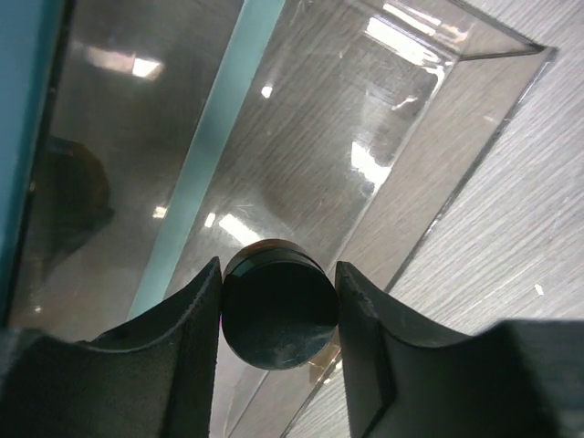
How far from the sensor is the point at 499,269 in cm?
22.2

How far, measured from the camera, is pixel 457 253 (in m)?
0.220

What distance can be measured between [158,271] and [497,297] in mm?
222

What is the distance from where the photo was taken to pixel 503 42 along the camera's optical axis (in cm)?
17.5

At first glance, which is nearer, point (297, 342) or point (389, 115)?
point (297, 342)

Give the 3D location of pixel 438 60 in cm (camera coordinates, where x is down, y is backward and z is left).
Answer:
(-8.1, -17.9, -7.4)

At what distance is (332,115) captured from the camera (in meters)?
0.192

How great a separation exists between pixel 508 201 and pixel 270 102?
147mm

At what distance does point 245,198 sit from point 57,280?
14.1cm

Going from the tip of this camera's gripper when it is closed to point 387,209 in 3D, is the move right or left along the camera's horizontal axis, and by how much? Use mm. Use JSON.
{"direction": "right", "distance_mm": 59}

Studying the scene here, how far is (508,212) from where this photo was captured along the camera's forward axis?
20.8 centimetres

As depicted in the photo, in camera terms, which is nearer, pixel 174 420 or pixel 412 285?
pixel 174 420

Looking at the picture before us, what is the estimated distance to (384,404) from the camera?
0.077 meters

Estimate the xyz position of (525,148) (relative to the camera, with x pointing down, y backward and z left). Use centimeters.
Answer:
(-4.0, -19.3, -12.7)

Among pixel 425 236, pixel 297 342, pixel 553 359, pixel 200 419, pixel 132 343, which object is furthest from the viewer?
pixel 425 236

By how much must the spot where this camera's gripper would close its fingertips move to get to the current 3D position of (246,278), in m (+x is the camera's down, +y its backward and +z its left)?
(0.001, 0.029, 0.012)

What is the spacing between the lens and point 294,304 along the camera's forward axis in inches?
4.86

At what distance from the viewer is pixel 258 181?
0.209 metres

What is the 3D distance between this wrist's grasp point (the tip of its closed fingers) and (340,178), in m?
0.077

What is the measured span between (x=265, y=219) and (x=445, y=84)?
0.404 feet

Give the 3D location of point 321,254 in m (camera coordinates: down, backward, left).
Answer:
(0.021, -0.225, -0.018)

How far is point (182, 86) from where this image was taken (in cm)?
19.0

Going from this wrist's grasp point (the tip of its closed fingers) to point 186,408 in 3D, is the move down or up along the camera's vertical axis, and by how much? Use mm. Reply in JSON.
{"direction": "down", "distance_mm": 26}

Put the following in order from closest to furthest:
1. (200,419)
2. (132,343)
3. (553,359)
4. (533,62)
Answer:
(553,359)
(132,343)
(200,419)
(533,62)

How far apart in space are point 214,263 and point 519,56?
0.178 metres

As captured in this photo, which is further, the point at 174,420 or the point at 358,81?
the point at 358,81

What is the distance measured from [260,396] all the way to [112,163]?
198 mm
